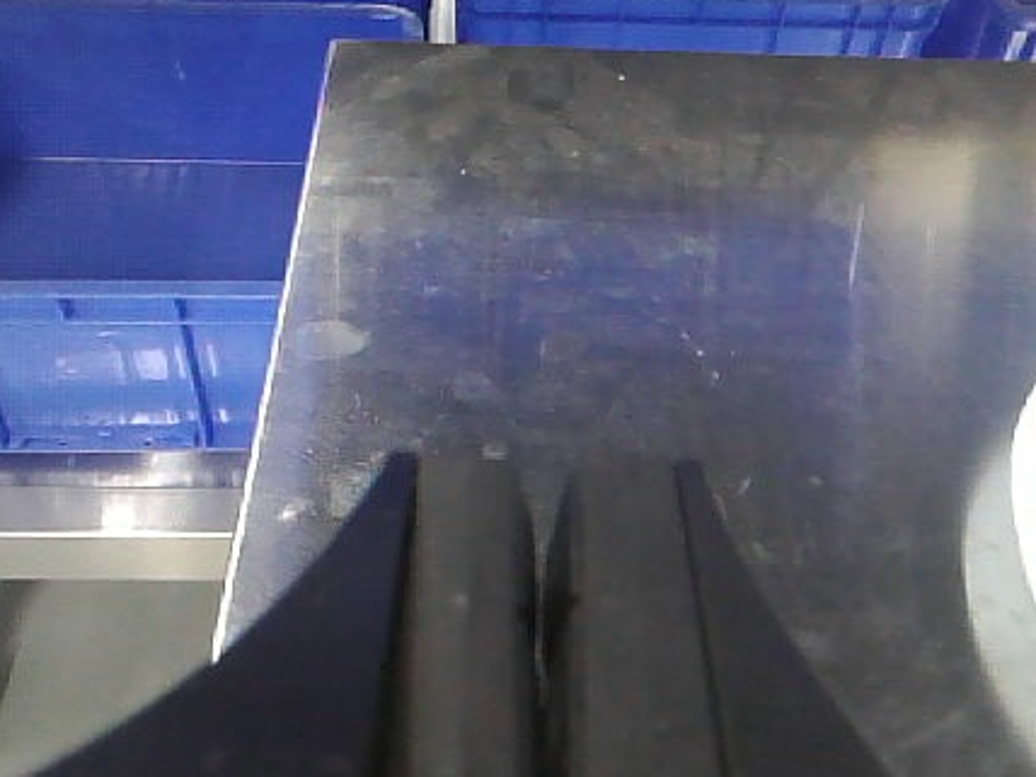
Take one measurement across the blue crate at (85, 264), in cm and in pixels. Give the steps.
Actual span ≈ 34.2 cm
Endpoints: (80, 449), (93, 1)
Span in pixels = sqrt((93 - 80)^2 + (449 - 1)^2) = 448 px
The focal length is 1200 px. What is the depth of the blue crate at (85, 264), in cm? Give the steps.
Distance = focal length * actual span / span in pixels = 1200 * 34.2 / 448 = 91.6 cm
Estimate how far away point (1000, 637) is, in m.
0.320
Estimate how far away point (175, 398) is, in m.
0.789
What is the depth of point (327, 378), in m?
0.371
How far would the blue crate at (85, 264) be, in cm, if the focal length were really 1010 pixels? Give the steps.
Distance = focal length * actual span / span in pixels = 1010 * 34.2 / 448 = 77.1 cm
